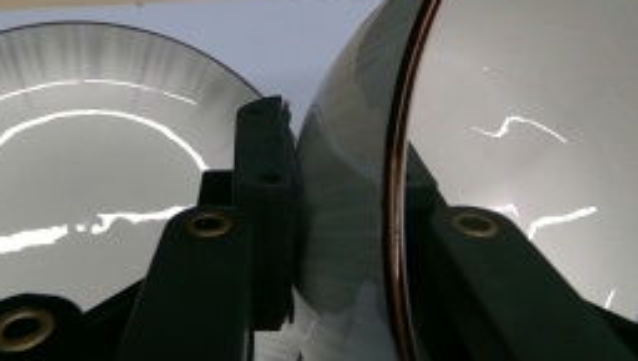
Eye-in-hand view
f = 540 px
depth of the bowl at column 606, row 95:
156 mm
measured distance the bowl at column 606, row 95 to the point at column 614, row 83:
4 mm
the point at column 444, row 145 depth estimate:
158 mm
